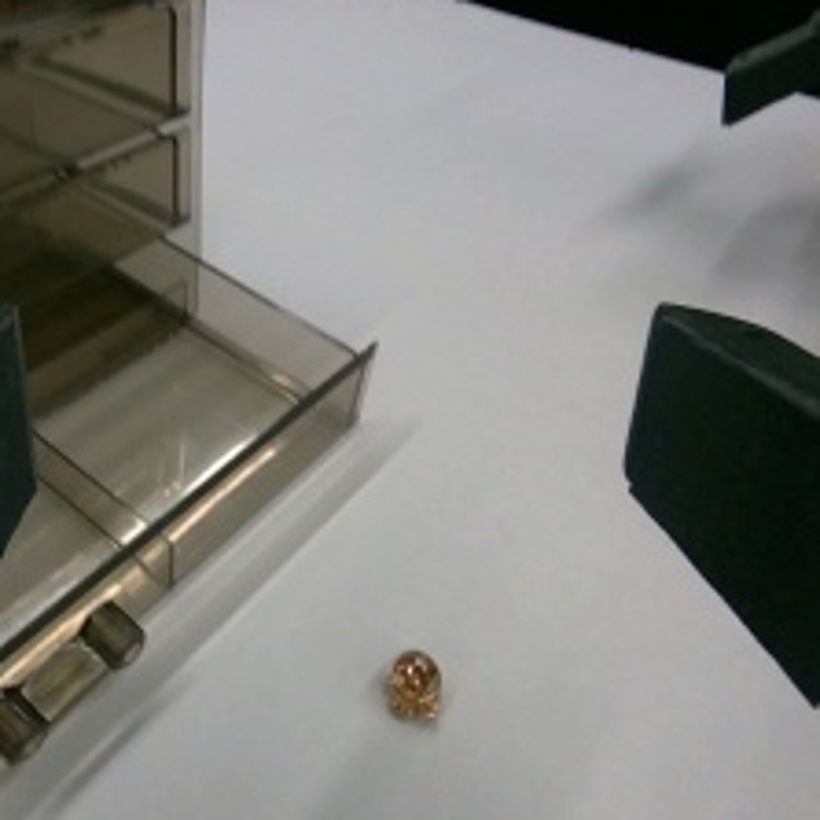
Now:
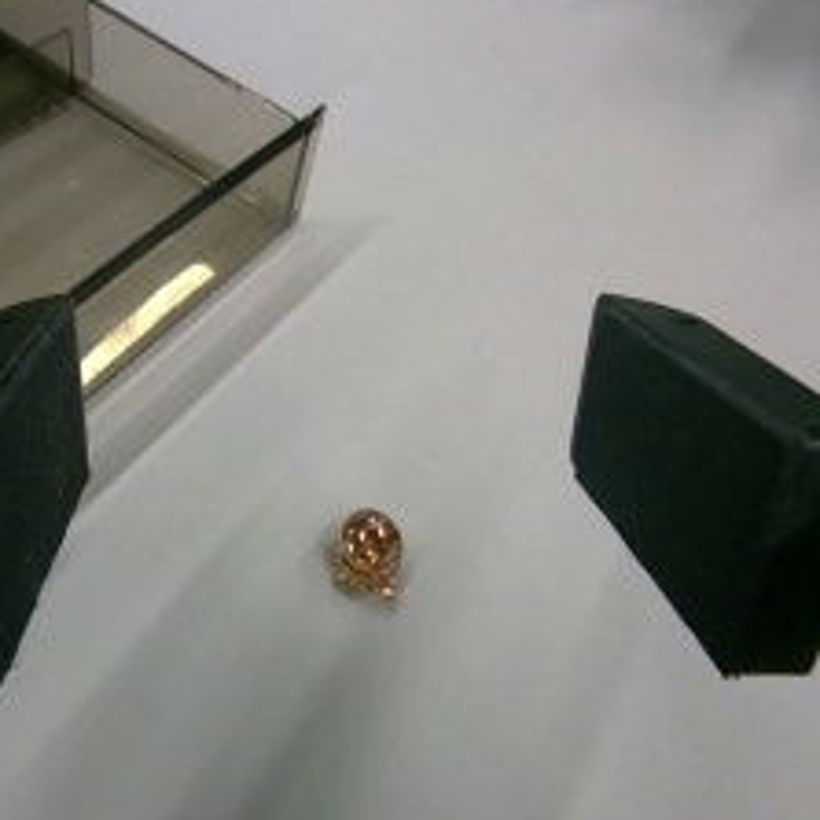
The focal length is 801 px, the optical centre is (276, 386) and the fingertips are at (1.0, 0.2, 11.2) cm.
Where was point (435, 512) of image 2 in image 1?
[472, 654]
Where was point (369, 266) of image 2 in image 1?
[414, 458]
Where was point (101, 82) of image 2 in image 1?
[204, 316]
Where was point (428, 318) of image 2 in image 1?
[461, 499]
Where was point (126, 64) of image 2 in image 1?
[224, 305]
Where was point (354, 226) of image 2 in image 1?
[402, 425]
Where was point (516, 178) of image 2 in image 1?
[533, 384]
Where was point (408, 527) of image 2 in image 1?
[446, 664]
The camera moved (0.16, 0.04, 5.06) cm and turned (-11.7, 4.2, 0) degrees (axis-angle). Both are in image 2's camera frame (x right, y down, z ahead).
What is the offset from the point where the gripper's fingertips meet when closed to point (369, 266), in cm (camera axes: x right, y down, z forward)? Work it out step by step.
In image 1: (414, 458)
Lens distortion: small
With the camera's turn undone = (414, 458) rotated by (11.7, -4.2, 0) degrees = (354, 294)
Parallax in y = 294 − 266 = 28 px
Pixels from centre = 294 − 386 = -92 px
Depth = (focal length × move down − pixels from centre × move ahead) ÷ parallax = (801 × 0.04 − (-92) × 5.06) ÷ 28 = (32.04 − (-465.52)) ÷ 28 = 497.56 ÷ 28 = 17.8 cm
Right of the camera = (x − centre x) × depth ÷ focal length = (369 − 276) × 17.8 ÷ 801 = 2.1 cm
Down from the camera = (y − centre y) × depth ÷ focal length = (266 − 386) × 17.8 ÷ 801 = -2.7 cm
Offset = (right, down, depth) − fingertips = (2.1, -2.7, 17.8) − (1.0, 0.2, 11.2) = (1.1, -2.9, 6.6) cm
Would closing now pinch that exact spot? no
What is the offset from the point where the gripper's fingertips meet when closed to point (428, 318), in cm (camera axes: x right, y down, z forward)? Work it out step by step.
In image 1: (461, 499)
Lens distortion: small
With the camera's turn undone = (461, 499) rotated by (11.7, -4.2, 0) degrees = (399, 334)
Parallax in x = 399 − 428 = -29 px
Pixels from centre = 399 − 276 = 123 px
Depth = (focal length × move right − pixels from centre × move ahead) ÷ parallax = (801 × 0.16 − 123 × 5.06) ÷ (-29) = (128.16 − 622.38) ÷ (-29) = -494.22 ÷ (-29) = 17.0 cm
Right of the camera = (x − centre x) × depth ÷ focal length = (428 − 276) × 17.0 ÷ 801 = 3.2 cm
Down from the camera = (y − centre y) × depth ÷ focal length = (318 − 386) × 17.0 ÷ 801 = -1.4 cm
Offset = (right, down, depth) − fingertips = (3.2, -1.4, 17.0) − (1.0, 0.2, 11.2) = (2.2, -1.6, 5.8) cm
Would closing now pinch that exact spot? no
